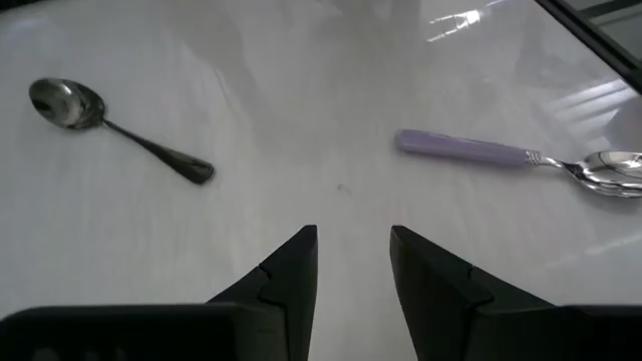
Please compare the dark spoon near column 68, row 104 and the lilac-handled silver spoon near column 502, row 155 and say which is nearer to the camera. Use a full sentence.
Between the dark spoon near column 68, row 104 and the lilac-handled silver spoon near column 502, row 155, the one closer to the camera is the lilac-handled silver spoon.
From where the camera sits, does pixel column 149, row 79 lie nearer than pixel column 507, row 247?
no
Please report the distance between the lens and pixel column 452, row 96. [centimeters] Use a full sentence.
The estimated depth of pixel column 452, row 96 from the camera is 26.0 cm.
